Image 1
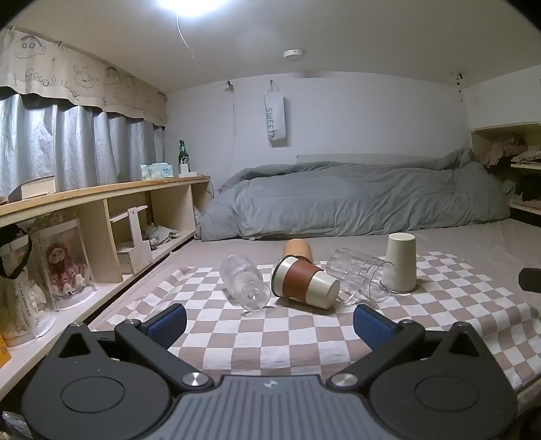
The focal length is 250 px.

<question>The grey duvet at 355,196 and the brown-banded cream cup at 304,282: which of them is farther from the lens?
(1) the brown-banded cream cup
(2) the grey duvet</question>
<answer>2</answer>
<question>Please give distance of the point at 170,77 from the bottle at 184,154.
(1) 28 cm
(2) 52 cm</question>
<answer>2</answer>
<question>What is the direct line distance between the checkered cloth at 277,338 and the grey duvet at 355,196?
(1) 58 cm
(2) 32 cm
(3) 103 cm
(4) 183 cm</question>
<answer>3</answer>
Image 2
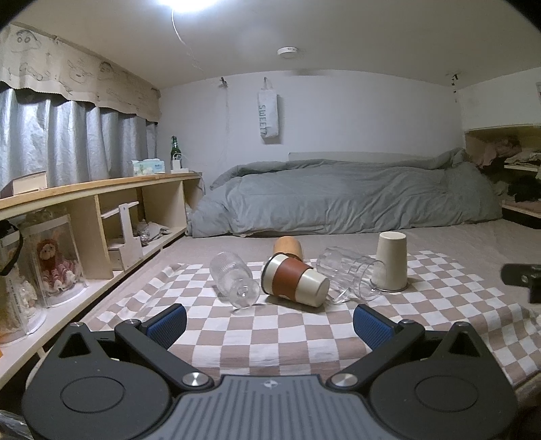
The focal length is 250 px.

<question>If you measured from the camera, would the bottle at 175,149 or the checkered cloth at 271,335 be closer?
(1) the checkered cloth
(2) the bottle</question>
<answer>1</answer>
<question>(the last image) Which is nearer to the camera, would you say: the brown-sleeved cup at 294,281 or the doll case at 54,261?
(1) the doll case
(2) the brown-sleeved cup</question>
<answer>2</answer>
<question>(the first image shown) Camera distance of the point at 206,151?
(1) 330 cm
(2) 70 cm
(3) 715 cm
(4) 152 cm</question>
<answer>4</answer>
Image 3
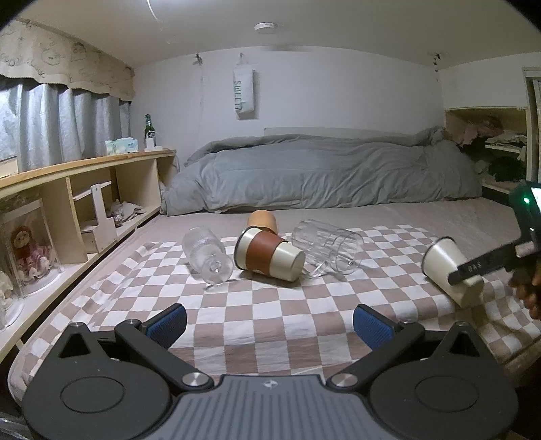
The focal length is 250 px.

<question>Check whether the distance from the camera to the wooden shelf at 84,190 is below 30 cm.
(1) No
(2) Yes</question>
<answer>1</answer>
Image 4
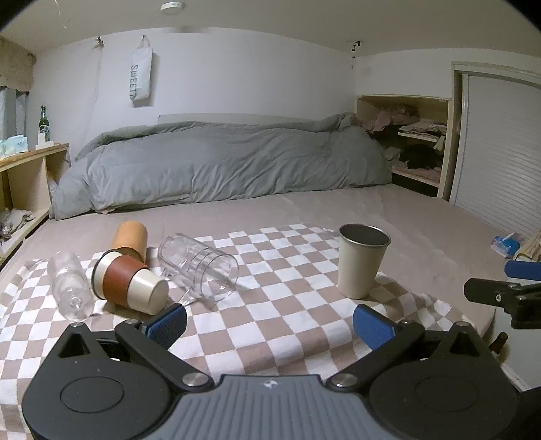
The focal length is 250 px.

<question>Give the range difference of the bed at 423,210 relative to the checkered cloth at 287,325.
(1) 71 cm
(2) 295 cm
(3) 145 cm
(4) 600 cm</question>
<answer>1</answer>
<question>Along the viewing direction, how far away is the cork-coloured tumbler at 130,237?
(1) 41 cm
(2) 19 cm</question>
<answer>1</answer>
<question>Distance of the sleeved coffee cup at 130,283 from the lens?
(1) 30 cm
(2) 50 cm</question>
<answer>1</answer>
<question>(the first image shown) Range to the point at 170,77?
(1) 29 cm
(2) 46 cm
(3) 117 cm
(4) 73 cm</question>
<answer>3</answer>
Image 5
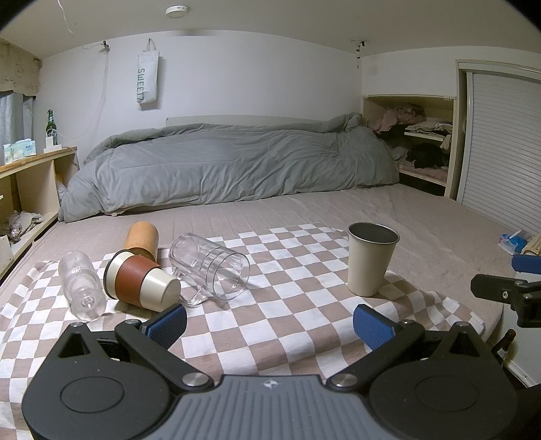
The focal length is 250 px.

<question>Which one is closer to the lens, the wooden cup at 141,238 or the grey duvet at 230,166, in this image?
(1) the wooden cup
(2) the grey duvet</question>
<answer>1</answer>
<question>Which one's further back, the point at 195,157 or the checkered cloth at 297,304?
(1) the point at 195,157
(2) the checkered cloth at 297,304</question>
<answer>1</answer>
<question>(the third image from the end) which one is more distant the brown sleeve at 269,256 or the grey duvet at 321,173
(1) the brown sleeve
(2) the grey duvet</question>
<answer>2</answer>
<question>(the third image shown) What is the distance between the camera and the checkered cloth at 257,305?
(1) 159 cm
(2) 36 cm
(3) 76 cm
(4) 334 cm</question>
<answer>2</answer>
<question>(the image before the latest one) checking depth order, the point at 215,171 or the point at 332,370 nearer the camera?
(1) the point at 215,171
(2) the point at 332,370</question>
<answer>2</answer>
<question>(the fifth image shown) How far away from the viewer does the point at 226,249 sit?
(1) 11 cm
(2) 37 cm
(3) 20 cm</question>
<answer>2</answer>
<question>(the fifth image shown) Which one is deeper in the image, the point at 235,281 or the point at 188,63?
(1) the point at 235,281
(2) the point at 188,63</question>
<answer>2</answer>
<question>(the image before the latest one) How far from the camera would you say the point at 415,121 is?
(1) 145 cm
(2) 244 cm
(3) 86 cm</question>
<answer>1</answer>
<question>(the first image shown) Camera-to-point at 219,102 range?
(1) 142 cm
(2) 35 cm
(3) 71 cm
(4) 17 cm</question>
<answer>1</answer>
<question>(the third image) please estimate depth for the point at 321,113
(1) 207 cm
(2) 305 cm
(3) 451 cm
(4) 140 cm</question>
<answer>4</answer>
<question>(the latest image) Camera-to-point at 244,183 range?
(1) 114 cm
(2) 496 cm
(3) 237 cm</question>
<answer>1</answer>
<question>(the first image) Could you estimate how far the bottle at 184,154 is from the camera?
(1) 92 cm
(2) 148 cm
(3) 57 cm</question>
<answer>2</answer>
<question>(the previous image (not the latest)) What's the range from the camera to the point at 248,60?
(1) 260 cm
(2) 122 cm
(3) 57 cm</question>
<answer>2</answer>
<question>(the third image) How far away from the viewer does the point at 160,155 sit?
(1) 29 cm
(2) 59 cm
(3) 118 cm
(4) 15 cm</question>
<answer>3</answer>
